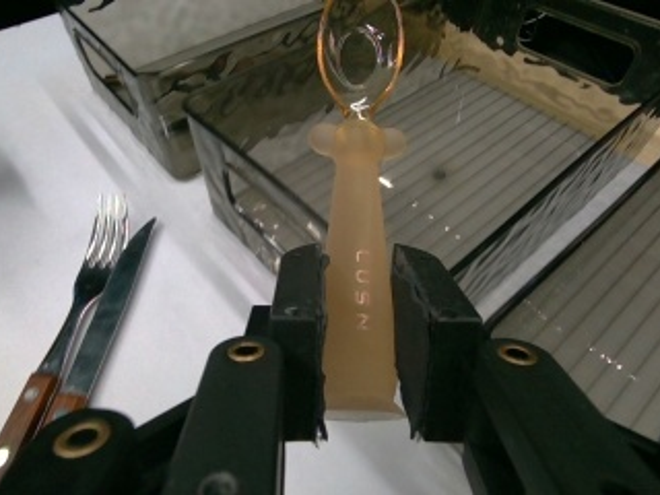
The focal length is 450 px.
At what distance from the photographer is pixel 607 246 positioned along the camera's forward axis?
0.855 feet

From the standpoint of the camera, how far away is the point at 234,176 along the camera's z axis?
213mm

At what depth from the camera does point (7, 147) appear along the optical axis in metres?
0.313

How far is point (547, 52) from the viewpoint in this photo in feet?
1.085

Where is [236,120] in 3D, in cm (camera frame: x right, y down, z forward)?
(-6.0, -8.1, 28.4)

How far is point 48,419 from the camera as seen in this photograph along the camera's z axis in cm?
18.6

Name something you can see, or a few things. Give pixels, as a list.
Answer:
- small spoon (359, 196)

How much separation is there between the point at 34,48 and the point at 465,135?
389 millimetres

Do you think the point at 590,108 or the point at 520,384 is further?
the point at 590,108

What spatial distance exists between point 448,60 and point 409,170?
0.140 m

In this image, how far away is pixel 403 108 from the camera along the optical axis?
343mm

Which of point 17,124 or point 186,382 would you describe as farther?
point 17,124

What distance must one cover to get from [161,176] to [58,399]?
0.155m

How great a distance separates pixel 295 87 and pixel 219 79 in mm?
59

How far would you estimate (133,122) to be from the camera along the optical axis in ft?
0.985

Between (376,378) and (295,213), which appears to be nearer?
(376,378)

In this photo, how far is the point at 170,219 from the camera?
10.65 inches

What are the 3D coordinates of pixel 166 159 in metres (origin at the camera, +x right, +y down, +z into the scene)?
(-0.105, -0.056, 0.282)
